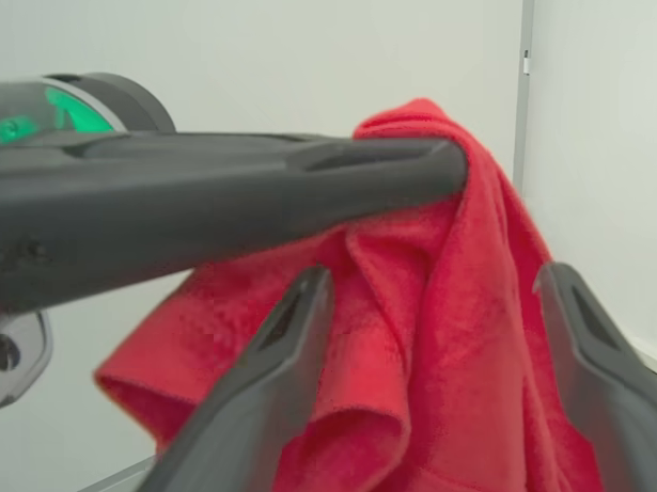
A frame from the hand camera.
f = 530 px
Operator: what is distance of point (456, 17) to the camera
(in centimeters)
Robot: 61.4 centimeters
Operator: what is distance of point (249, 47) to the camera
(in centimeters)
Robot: 51.8 centimeters
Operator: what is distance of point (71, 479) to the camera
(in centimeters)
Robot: 59.7 centimeters
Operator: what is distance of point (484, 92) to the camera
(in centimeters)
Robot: 67.4 centimeters
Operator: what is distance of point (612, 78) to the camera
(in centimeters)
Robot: 63.5 centimeters
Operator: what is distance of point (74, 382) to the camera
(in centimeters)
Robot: 56.3 centimeters
